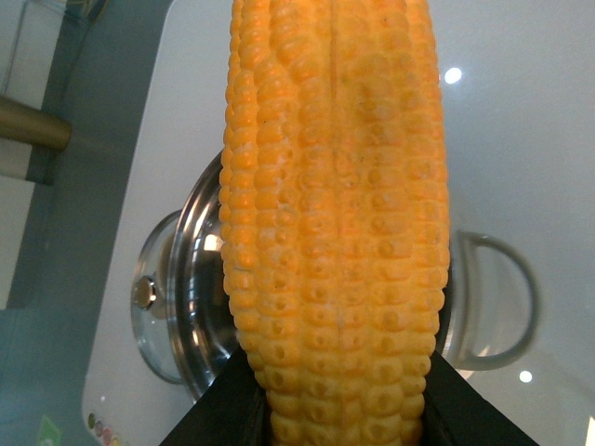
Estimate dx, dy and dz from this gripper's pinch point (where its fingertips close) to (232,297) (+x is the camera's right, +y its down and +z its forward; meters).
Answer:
(-0.020, -0.009, -0.029)

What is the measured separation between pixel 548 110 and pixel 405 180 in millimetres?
308

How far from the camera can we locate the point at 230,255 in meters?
0.072

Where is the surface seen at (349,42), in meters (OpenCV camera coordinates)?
(0.010, -0.034, 0.068)

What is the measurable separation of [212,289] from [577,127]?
326 millimetres

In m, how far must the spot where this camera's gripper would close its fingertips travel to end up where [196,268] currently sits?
0.251

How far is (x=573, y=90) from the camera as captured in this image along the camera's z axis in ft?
0.952

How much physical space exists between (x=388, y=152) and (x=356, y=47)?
0.021 metres

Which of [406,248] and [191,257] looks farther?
[191,257]

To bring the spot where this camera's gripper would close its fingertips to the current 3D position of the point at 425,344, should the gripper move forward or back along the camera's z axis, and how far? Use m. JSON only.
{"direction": "back", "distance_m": 0.033}

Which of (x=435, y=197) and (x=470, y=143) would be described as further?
(x=470, y=143)

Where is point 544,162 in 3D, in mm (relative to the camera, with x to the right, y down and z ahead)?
(197, -52, 293)

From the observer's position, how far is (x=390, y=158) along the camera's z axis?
0.216ft

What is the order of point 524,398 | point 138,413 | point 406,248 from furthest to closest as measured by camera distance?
point 138,413 > point 524,398 > point 406,248

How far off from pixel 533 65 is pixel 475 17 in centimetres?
7.6

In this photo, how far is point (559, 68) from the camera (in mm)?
298

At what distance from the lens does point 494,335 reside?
28.6 centimetres

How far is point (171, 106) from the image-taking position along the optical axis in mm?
594

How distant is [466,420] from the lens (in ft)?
0.199

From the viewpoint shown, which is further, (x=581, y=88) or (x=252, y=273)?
(x=581, y=88)

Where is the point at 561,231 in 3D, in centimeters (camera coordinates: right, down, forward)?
(20.0, 0.3, 27.7)

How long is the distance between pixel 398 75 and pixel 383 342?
48 mm

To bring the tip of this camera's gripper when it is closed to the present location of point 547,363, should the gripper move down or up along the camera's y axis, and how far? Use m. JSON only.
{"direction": "down", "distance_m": 0.077}

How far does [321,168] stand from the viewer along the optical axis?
66 millimetres

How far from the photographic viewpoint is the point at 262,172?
0.225 ft

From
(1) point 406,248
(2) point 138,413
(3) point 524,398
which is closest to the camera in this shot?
(1) point 406,248

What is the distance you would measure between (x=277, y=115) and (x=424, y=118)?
0.089ft
